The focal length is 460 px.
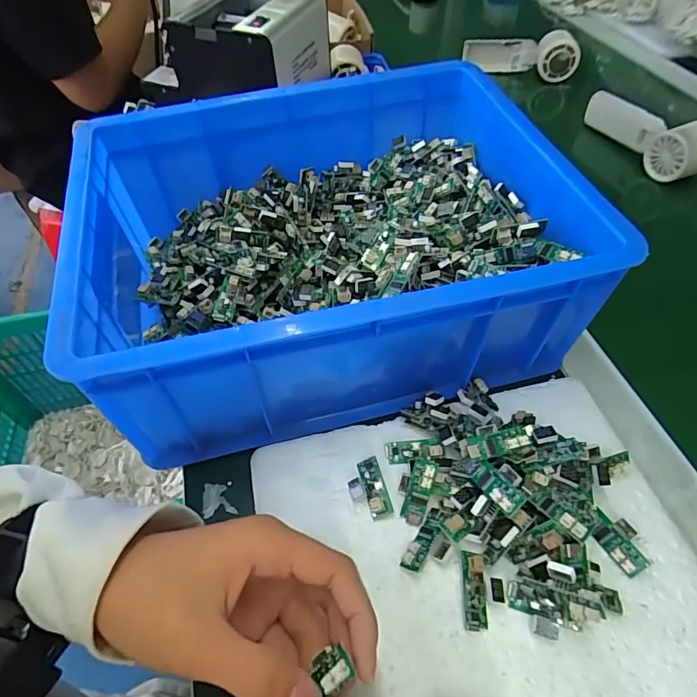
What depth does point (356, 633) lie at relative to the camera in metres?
0.205

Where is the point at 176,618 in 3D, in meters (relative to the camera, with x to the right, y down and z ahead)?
(-0.072, 0.113, 0.193)

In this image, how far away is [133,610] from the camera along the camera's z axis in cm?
19.9

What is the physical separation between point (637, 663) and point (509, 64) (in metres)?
0.752

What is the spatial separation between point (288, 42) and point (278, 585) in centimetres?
47.6

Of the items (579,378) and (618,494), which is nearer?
(618,494)

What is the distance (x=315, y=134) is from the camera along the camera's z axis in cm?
41.2

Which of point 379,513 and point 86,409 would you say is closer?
point 379,513

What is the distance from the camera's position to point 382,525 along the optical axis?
286 millimetres

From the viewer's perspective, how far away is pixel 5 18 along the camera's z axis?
612mm

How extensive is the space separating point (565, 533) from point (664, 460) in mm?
121

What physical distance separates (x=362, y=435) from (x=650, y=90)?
842 mm

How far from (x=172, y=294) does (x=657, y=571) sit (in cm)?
37.0

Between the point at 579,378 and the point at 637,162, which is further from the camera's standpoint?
the point at 637,162

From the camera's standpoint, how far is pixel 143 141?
381 millimetres

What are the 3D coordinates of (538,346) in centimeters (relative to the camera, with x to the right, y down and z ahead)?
(13.8, -0.2, 33.3)

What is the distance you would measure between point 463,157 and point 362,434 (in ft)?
0.853

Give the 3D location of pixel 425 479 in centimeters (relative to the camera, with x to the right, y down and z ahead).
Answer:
(4.7, 8.0, 28.2)

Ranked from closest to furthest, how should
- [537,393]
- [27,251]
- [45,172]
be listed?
[537,393], [45,172], [27,251]

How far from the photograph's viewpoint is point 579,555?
244mm

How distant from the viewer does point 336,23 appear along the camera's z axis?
0.636m

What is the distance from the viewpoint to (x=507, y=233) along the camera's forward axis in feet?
1.039

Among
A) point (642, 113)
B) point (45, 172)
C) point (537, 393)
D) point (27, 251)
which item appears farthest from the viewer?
point (27, 251)
